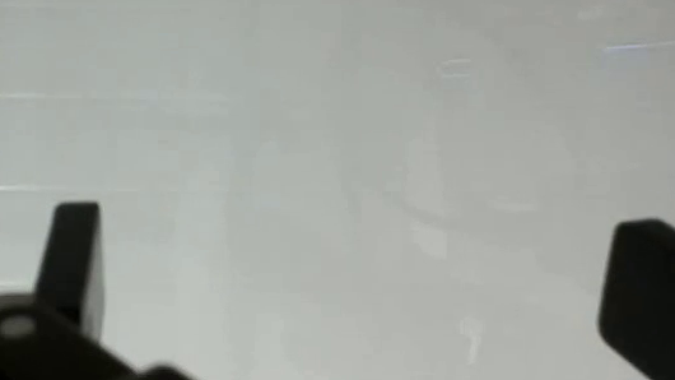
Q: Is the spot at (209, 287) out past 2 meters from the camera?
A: Nope.
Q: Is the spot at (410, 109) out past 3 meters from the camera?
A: Nope.
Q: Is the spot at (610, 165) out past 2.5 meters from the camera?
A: Nope.
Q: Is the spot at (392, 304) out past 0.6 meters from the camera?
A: Yep.
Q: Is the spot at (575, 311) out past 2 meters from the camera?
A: Nope.
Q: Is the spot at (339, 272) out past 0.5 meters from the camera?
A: Yep.
